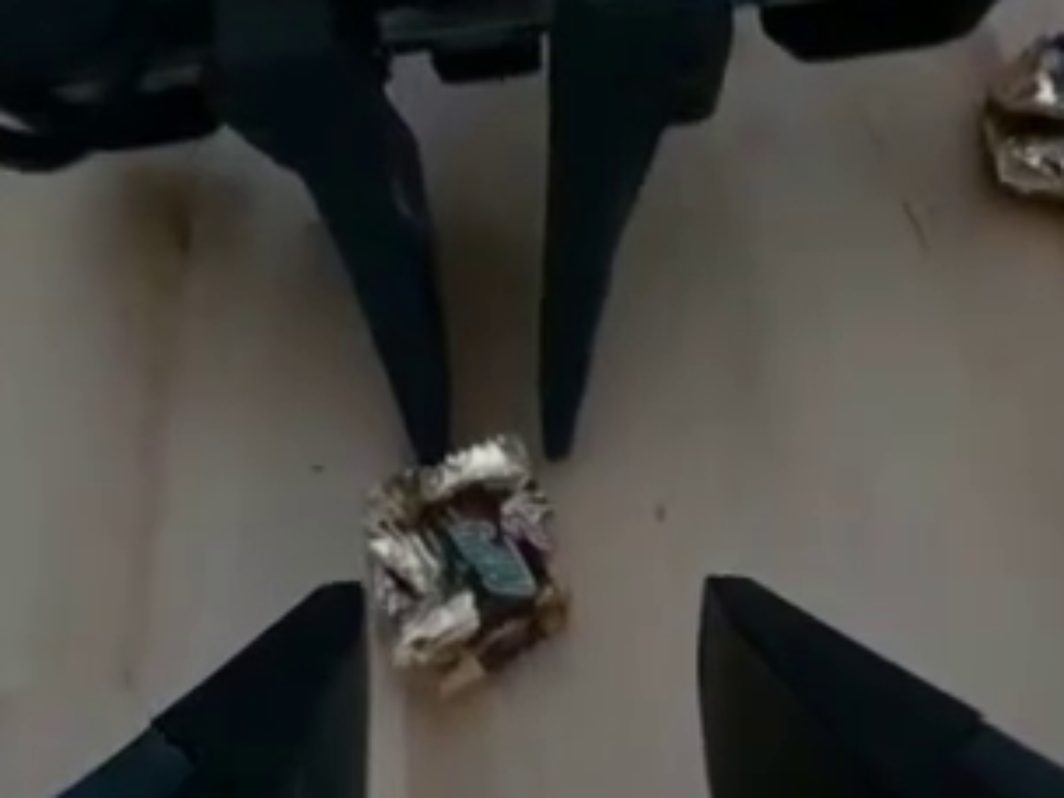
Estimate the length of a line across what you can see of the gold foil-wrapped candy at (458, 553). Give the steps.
True size ≈ 3.7 cm
Opposite edges: (427, 467), (501, 667)
Apparent size = √((501 - 427)² + (667 - 467)²) = 213 px
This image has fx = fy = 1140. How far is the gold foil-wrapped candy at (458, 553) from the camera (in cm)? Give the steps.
Depth = focal length · true size / apparent size = 1140 · 3.7 / 213 = 19.8 cm
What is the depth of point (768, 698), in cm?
8.3
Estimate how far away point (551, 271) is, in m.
0.20
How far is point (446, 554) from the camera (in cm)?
19.2
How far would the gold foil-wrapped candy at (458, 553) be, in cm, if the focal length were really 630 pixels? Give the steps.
Depth = focal length · true size / apparent size = 630 · 3.7 / 213 = 10.9 cm
